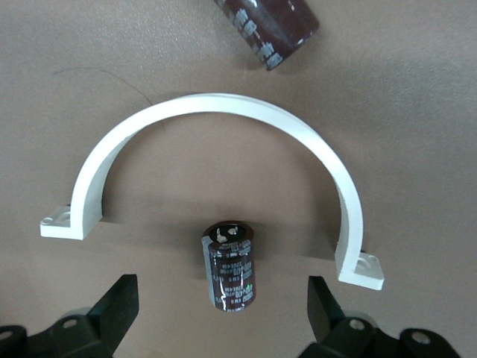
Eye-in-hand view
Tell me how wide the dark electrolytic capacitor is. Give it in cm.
2.7 cm
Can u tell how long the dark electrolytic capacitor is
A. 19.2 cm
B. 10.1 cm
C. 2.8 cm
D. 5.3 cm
D
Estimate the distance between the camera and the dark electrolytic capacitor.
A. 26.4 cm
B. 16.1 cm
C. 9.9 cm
B
